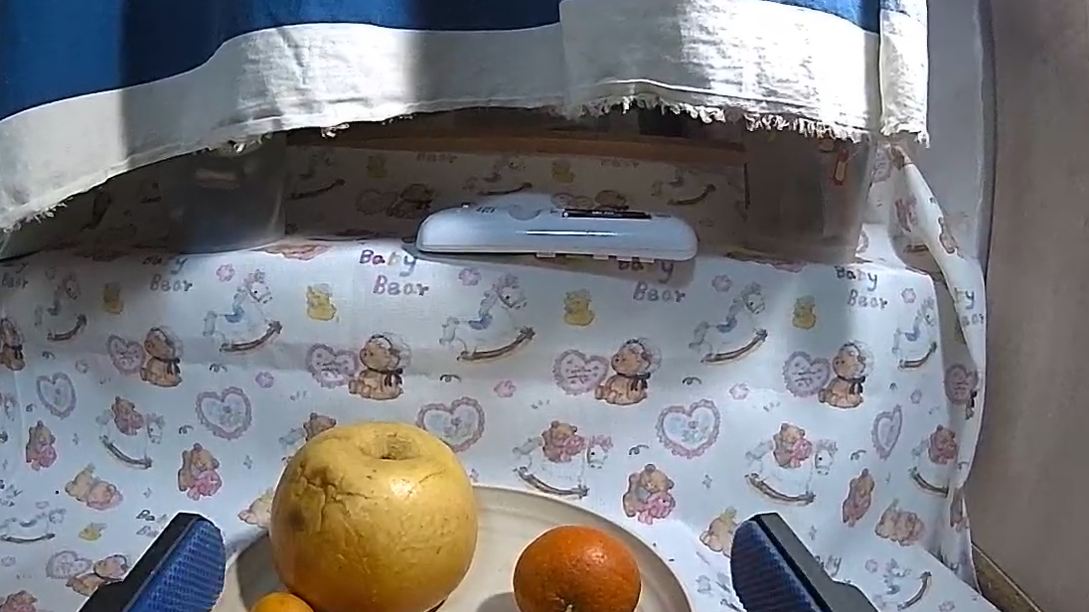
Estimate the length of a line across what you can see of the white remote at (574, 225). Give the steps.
Physical size ≈ 13.5 cm
Edges: (424, 220), (693, 229)
Size in pixels = √((693 − 424)² + (229 − 220)²) = 269 px
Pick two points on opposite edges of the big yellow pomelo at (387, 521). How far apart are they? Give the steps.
Physical size ≈ 8.4 cm
Edges: (270, 521), (477, 521)
Size in pixels = 477 − 270 = 207 px
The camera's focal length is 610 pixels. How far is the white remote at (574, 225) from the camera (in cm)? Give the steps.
Distance from the camera = focal length × physical size ÷ size in pixels = 610 × 13.5 ÷ 269 = 30.6 cm
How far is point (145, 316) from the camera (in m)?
0.312
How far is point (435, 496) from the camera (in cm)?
22.8
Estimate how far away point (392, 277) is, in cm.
30.7
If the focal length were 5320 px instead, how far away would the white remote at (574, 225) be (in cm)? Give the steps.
Distance from the camera = focal length × physical size ÷ size in pixels = 5320 × 13.5 ÷ 269 = 267.0 cm
